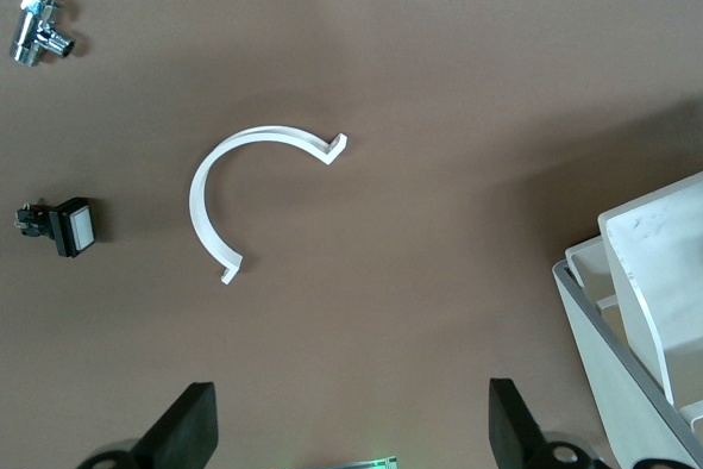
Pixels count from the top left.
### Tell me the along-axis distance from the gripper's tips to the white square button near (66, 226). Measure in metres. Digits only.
0.266

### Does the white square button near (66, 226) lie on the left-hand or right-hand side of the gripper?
left

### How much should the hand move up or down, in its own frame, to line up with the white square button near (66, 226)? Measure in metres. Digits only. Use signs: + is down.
-0.028

